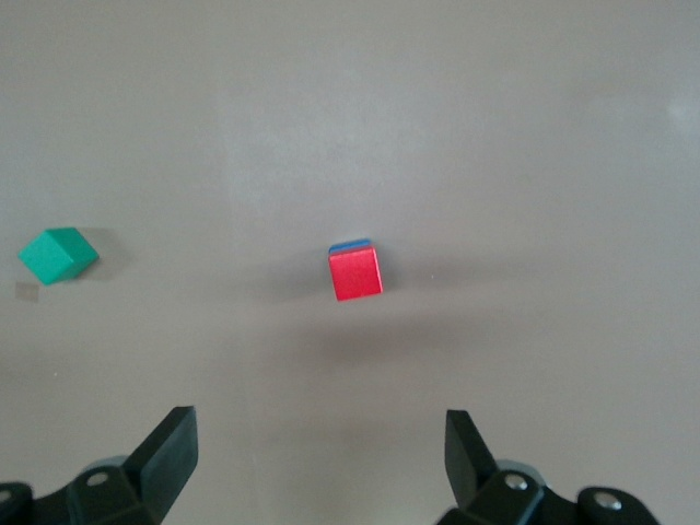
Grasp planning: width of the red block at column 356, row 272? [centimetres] 5.0 cm
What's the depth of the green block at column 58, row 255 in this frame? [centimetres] 49.4 cm
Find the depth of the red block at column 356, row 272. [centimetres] 44.7 cm
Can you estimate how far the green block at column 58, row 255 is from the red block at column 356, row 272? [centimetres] 35.4 cm
